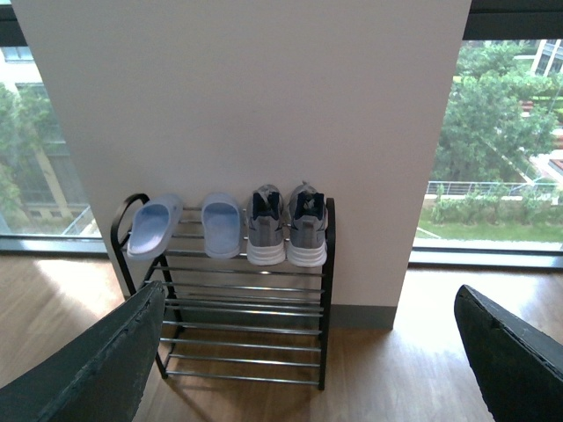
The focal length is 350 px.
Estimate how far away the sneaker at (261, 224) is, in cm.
70.0
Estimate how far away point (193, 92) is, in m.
0.679
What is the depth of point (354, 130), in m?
0.699
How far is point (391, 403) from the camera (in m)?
0.867
